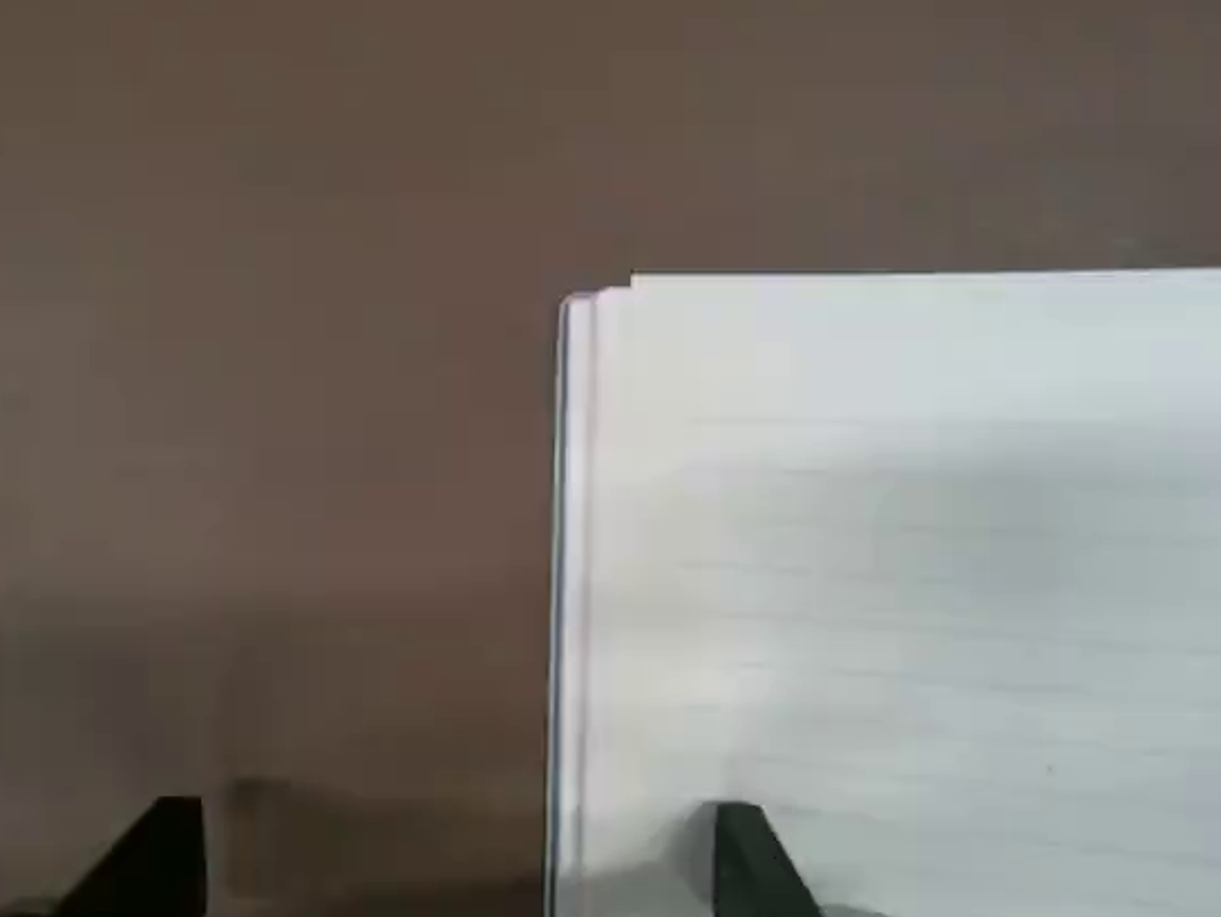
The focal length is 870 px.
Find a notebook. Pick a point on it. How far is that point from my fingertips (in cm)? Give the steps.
Where the fingertips would meet: at (463, 813), depth ≈ 15.6 cm
Notebook: at (891, 524), depth ≈ 13.9 cm
Forward = object depth - fingertip depth = 13.9 - 15.6 = -1.7 cm
Right of the fingertips ≈ 6.9 cm
Down from the fingertips ≈ -5.2 cm
Straight-line distance = √(forward² + right² + down²) = √((-1.7)² + 6.9² + (-5.2)²) = 8.8 cm
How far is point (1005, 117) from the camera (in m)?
0.142
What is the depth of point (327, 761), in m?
0.155
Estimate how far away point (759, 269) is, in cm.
14.7
